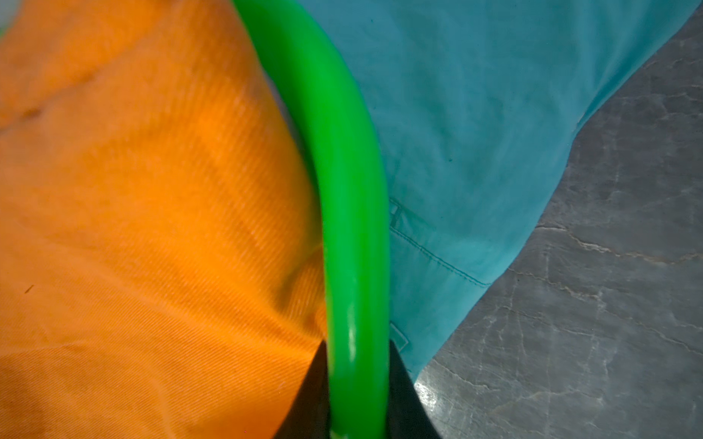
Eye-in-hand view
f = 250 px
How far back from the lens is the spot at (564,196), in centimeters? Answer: Roughly 14.5 cm
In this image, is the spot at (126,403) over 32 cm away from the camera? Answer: Nope
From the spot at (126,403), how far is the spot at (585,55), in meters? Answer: Roughly 0.271 m
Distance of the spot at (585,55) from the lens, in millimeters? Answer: Roughly 114 mm
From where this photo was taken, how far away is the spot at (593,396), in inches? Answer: Roughly 5.9 in
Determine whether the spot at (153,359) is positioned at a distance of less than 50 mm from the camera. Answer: Nope
